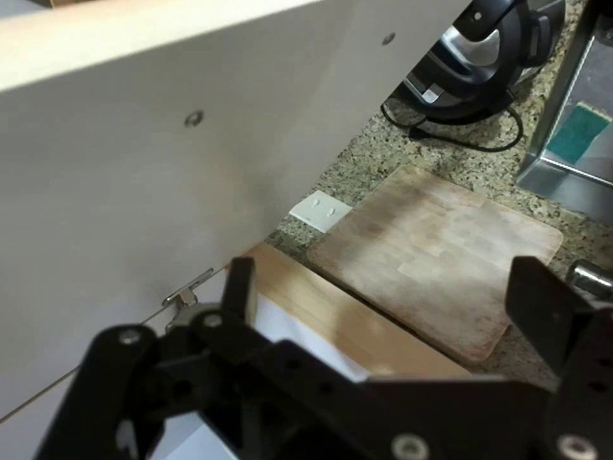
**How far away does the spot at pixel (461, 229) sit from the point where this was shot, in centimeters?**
approximately 96.8 cm

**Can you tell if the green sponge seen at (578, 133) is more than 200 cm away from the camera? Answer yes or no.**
no

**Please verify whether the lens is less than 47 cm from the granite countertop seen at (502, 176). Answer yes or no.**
no

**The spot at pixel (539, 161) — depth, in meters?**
approximately 1.051 m

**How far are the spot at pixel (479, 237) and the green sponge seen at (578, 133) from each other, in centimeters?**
approximately 30.9 cm

